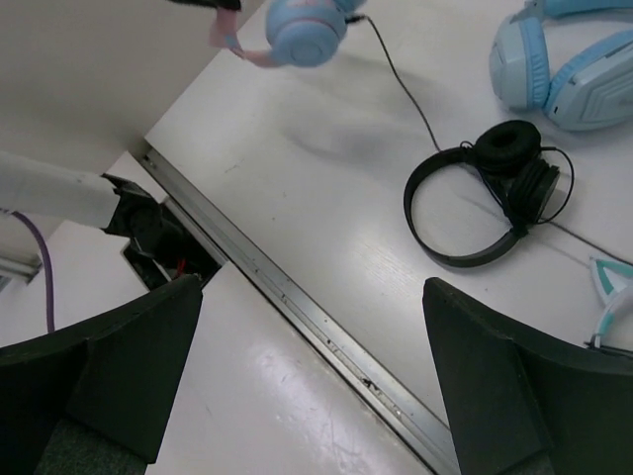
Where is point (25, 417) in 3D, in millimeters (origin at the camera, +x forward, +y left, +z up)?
(63, 49, -30)

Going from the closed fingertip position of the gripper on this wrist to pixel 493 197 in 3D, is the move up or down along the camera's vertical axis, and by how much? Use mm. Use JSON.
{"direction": "up", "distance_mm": 63}

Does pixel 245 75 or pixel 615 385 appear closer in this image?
pixel 615 385

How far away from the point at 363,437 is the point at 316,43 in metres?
0.416

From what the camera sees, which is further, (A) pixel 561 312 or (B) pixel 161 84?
(B) pixel 161 84

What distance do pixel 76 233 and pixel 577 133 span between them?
83.7 centimetres

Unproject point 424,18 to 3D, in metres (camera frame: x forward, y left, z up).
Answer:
(0.604, -0.156, 0.339)

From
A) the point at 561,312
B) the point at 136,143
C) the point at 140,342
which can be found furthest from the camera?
the point at 136,143

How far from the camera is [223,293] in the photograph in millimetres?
551

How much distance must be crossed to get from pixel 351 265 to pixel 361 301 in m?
0.048

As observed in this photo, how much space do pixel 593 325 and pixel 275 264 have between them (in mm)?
372

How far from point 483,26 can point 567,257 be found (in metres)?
0.361

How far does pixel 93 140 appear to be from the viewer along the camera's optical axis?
71.7 centimetres

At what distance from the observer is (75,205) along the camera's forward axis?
0.446m

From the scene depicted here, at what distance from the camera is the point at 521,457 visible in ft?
0.248

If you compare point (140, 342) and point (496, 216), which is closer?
point (140, 342)

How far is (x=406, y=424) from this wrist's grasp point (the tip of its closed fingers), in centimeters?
31.9

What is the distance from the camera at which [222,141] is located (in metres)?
0.683

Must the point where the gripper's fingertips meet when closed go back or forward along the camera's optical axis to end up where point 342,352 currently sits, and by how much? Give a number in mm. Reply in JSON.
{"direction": "forward", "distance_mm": 306}

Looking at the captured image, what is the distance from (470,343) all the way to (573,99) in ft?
1.277

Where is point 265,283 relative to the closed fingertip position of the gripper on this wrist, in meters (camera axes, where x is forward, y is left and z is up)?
(0.386, 0.076, -0.048)

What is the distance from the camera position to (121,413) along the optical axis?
0.304 ft

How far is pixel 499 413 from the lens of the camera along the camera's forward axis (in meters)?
0.084

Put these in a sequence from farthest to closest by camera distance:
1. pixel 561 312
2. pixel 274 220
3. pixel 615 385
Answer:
pixel 274 220 → pixel 561 312 → pixel 615 385

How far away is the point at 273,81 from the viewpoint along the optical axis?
0.690 m

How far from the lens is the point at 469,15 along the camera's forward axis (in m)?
0.571

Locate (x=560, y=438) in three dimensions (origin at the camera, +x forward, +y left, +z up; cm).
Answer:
(6.3, -3.9, -3.4)
